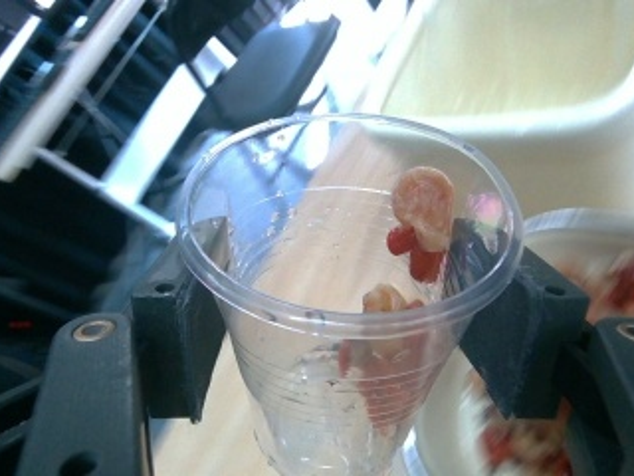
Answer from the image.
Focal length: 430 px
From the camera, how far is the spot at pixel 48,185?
About 1.768 m
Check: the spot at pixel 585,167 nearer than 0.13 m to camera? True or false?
False
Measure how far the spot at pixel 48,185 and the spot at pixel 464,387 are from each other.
About 1.995 m
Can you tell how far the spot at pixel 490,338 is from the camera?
About 0.089 m
